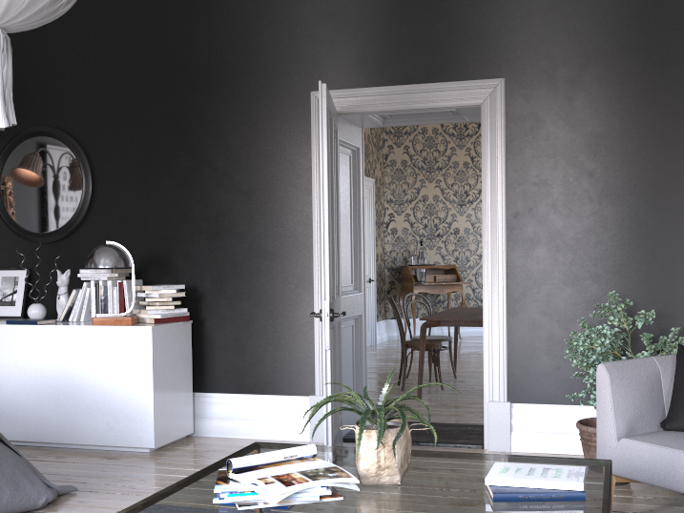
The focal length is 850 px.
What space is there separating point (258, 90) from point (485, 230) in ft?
6.48

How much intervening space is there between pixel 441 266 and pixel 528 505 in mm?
10932

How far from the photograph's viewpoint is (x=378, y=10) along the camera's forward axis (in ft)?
19.7

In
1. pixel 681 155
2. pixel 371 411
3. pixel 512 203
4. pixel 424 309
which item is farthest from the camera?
pixel 424 309

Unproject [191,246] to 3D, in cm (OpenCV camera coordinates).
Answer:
(-114, -7, 646)

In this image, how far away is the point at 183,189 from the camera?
21.3 ft

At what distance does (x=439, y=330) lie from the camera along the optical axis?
13.9 meters

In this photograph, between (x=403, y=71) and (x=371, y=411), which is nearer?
(x=371, y=411)

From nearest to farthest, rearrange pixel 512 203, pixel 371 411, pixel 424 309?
pixel 371 411
pixel 512 203
pixel 424 309

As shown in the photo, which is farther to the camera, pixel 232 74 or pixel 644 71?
pixel 232 74

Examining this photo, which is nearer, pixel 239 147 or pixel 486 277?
pixel 486 277

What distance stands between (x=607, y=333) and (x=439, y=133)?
9.71m

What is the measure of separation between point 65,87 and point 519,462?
5125 mm

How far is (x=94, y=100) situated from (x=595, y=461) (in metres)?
5.04

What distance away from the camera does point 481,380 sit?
894 cm

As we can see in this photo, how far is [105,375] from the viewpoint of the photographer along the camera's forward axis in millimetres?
5945

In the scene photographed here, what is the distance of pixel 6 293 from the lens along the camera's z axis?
22.7 feet

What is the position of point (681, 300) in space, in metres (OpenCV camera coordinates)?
(2.19, 0.29, 5.35)

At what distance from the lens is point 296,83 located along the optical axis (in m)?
6.19

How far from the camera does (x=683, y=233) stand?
535cm

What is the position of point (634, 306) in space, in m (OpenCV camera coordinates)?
(1.92, 0.33, 5.44)

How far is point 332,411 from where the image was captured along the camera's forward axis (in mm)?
2779

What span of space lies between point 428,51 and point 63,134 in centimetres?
295
